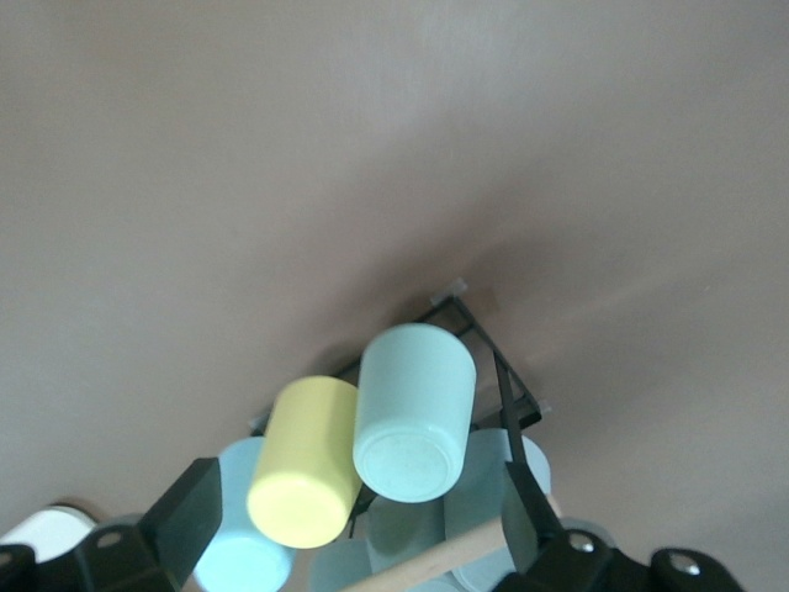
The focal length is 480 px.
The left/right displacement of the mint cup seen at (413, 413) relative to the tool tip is 2.0 centimeters to the right.
